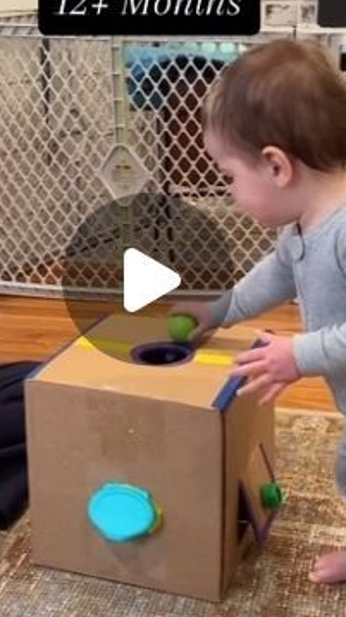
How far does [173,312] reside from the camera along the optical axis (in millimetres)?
1058

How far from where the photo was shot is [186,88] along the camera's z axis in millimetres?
1842

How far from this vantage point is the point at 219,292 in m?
1.81

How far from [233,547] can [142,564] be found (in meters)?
0.09

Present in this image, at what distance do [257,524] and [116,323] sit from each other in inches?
10.9

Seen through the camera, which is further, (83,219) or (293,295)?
(83,219)

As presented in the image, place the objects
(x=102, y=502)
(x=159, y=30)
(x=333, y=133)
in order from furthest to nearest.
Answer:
(x=159, y=30), (x=102, y=502), (x=333, y=133)

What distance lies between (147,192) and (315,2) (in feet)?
2.89

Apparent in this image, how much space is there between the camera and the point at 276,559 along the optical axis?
1043mm

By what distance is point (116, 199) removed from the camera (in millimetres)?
1906

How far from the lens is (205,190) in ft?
6.56

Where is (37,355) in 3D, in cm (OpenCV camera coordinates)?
(-22, 8, 160)

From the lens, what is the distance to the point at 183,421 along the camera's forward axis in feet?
3.02

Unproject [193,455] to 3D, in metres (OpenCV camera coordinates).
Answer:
(0.02, 0.14, 0.93)

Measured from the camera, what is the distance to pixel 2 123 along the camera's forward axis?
1901 millimetres

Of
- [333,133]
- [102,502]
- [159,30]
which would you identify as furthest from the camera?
[159,30]

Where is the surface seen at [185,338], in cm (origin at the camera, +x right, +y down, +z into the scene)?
(1, 3, 104)

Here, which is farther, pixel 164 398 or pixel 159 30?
pixel 159 30

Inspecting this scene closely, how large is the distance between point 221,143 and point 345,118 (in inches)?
4.2

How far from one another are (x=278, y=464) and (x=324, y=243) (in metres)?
0.47

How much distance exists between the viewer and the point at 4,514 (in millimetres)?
1104

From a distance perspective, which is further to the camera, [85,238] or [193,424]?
[85,238]

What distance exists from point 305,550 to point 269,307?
268mm
